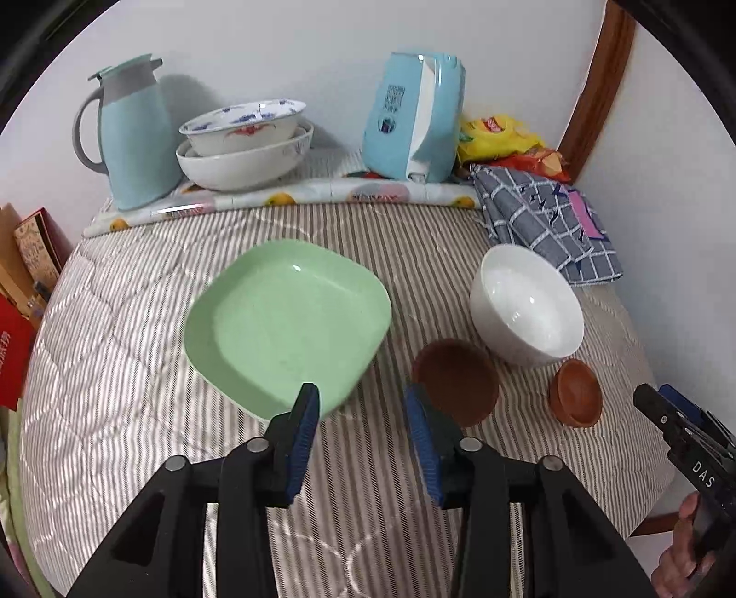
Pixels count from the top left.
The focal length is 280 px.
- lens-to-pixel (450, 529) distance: 16.0 cm.
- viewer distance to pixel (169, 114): 25.8 cm.
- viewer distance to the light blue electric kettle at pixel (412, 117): 28.8 cm.
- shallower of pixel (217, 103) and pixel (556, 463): Pixel (556, 463).
